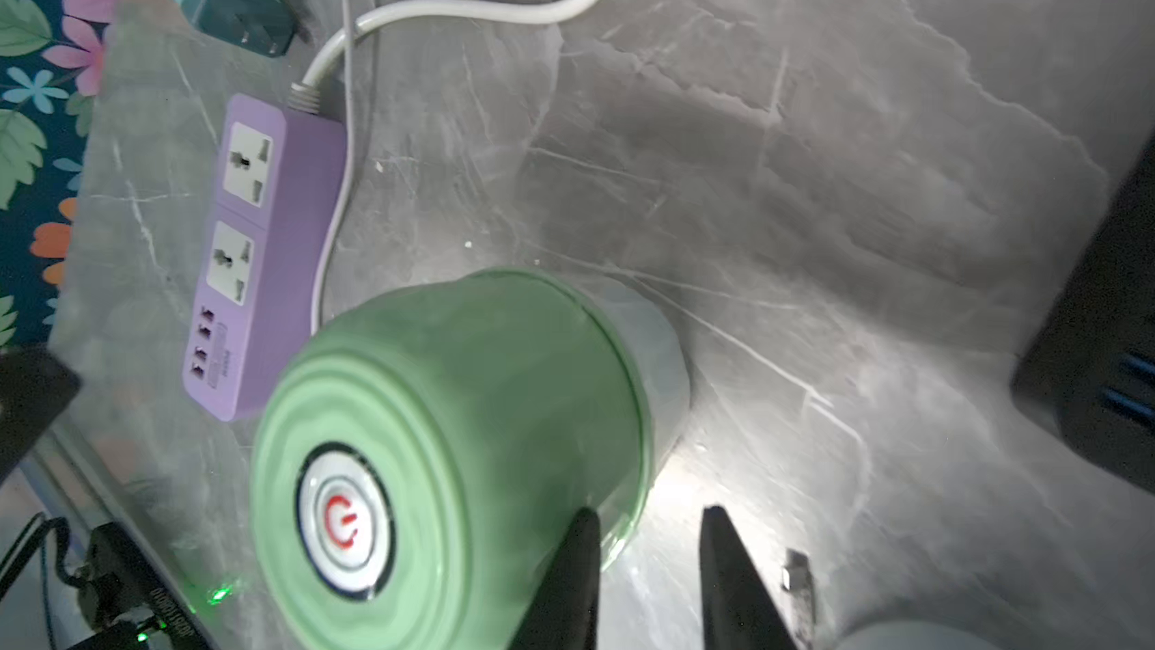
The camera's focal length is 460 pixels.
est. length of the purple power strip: 0.156 meters.
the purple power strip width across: 0.059 meters.
